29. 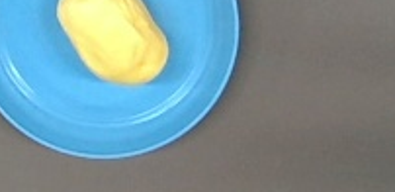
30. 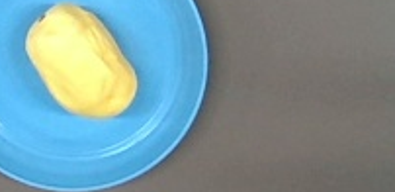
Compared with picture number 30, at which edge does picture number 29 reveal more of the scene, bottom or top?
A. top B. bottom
B.
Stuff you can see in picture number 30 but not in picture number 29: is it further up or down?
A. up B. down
A.
